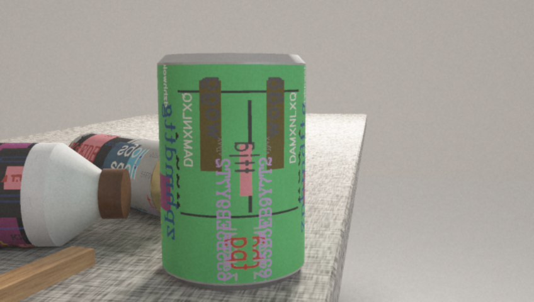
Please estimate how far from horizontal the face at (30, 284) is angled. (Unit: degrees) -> 90
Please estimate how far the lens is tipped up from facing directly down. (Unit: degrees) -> 82
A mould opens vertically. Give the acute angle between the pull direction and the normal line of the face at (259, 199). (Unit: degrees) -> 90
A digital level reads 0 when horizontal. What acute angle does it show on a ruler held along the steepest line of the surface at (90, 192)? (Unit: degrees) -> 79
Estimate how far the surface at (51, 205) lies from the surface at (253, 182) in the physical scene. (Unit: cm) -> 12.3
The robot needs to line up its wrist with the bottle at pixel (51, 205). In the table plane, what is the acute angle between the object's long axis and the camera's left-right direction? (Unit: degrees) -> 2
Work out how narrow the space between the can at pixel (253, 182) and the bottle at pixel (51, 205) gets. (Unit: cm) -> 3.5
